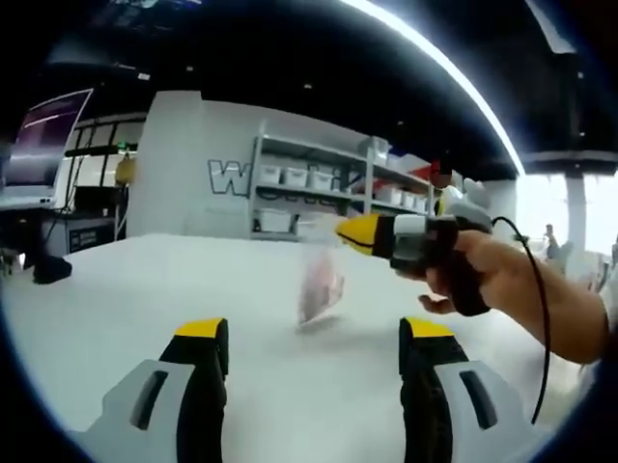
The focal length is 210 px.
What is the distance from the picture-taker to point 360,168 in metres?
3.10

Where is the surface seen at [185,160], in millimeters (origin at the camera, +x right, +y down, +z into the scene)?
(-1631, -908, 2179)

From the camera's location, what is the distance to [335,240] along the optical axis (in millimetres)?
229

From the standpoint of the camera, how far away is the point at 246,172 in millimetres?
2607

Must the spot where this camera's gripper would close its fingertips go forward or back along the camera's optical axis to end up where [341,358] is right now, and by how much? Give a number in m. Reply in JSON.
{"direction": "forward", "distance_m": 0.041}

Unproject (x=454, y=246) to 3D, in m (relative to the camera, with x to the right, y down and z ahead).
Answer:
(0.134, 0.014, 0.162)

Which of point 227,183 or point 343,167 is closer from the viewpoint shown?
point 227,183

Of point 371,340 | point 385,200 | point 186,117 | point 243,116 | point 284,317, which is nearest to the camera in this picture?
point 371,340

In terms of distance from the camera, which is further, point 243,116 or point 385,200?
point 385,200

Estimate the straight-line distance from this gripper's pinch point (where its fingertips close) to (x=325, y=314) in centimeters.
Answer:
15.5

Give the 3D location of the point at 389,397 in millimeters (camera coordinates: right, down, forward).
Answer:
(57, 124, 108)

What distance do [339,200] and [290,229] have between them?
2.926ft

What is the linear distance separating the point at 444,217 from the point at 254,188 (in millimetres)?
2055

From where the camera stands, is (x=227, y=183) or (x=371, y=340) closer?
(x=371, y=340)

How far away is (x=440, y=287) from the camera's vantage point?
17.1 centimetres

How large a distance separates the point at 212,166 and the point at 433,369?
2839 millimetres

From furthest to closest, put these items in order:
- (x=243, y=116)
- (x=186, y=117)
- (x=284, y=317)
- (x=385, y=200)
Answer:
(x=385, y=200) > (x=243, y=116) > (x=186, y=117) > (x=284, y=317)

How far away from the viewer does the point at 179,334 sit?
0.254 feet

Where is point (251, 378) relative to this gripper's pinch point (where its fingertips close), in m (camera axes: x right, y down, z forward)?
(-0.045, 0.063, 0.000)

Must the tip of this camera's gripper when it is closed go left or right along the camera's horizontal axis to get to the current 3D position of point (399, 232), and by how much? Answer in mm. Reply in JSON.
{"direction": "right", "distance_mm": 84}

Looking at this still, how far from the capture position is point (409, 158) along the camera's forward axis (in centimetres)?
382.3

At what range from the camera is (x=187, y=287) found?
0.28m

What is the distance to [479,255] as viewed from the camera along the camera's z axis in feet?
0.48

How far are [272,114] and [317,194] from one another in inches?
56.09

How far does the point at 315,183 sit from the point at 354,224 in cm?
236.2

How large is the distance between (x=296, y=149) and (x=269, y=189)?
0.62 meters

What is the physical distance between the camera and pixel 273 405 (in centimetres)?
10.0
